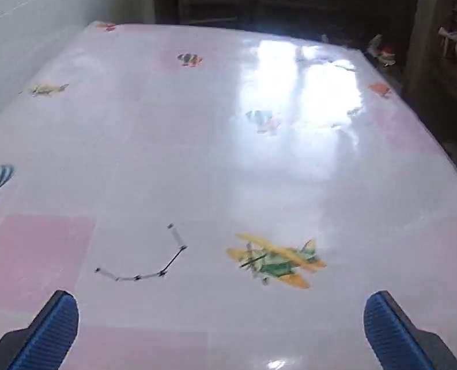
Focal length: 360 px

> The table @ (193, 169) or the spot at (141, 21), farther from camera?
the spot at (141, 21)
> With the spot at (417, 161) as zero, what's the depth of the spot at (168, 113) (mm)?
roughly 59 mm
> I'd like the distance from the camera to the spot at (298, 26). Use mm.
roughly 1484 mm
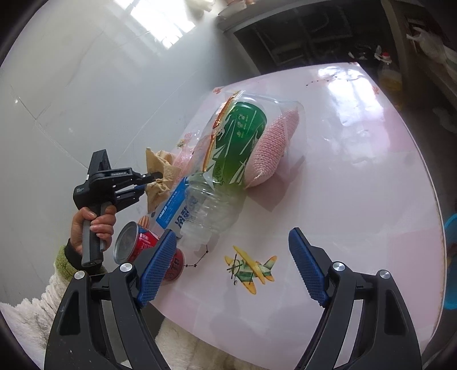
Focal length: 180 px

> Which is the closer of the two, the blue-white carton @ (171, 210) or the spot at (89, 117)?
the blue-white carton @ (171, 210)
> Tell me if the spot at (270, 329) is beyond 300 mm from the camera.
no
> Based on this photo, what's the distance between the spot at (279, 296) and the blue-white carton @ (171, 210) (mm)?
roughly 215 mm
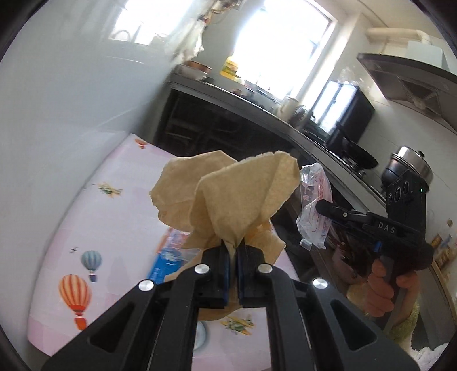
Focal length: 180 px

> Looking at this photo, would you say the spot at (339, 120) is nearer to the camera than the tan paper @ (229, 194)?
no
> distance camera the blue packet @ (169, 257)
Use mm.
roughly 275 mm
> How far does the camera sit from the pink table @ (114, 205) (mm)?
roughly 334 mm
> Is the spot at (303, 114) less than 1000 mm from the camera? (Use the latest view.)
no
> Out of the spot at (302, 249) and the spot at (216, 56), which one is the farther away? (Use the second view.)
the spot at (216, 56)
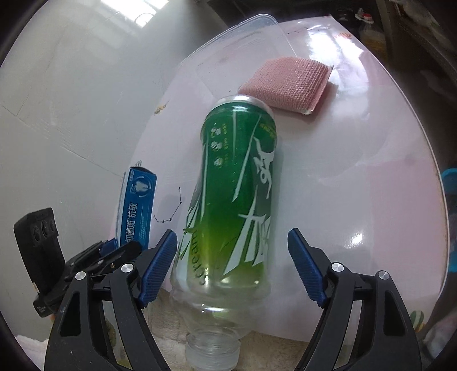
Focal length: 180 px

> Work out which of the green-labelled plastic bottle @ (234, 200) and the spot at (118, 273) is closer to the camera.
the spot at (118, 273)
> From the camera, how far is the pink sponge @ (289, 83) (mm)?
roughly 178 mm
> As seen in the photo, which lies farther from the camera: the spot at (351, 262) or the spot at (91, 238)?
the spot at (91, 238)
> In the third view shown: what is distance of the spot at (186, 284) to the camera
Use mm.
roughly 62 mm
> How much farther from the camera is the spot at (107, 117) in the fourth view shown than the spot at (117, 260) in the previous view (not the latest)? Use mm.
132 mm
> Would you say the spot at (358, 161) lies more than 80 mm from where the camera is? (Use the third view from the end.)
yes
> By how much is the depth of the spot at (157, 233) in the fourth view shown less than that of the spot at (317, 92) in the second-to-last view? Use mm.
1178 mm
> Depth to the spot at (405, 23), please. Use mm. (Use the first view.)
roughly 1289 mm
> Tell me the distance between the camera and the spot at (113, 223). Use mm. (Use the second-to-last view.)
roughly 298 mm
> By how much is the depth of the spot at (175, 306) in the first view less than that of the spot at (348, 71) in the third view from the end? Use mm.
79 mm
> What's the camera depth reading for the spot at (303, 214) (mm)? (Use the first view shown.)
roughly 285 mm
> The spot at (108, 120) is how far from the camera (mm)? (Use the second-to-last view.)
roughly 420 mm
